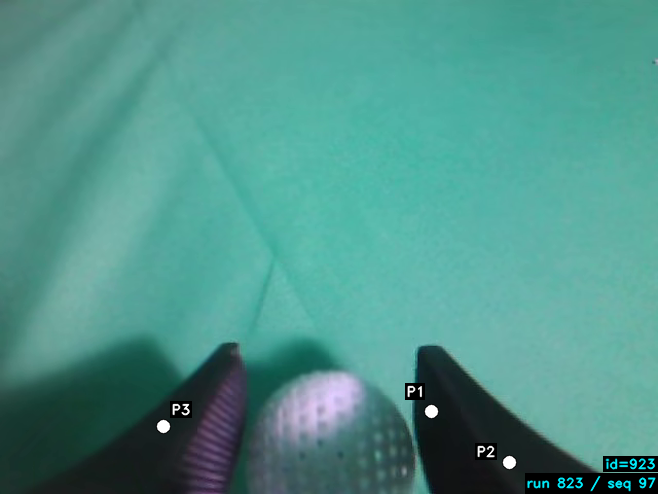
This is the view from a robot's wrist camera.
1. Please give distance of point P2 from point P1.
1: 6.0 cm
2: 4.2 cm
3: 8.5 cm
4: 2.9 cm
4
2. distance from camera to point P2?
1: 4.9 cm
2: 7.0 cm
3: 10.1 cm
2
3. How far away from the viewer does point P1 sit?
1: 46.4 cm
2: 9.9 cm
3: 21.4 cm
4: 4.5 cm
2
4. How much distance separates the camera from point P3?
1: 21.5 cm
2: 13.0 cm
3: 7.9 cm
3
